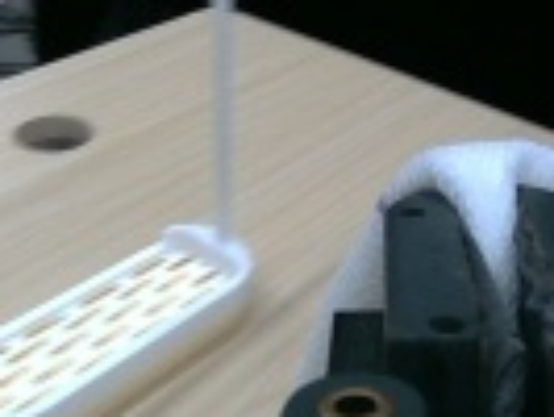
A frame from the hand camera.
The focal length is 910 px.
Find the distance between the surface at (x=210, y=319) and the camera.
448 millimetres.
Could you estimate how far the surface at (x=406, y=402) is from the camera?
The surface at (x=406, y=402) sits about 70 millimetres away.
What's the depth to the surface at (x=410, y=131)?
Depth: 649 millimetres.
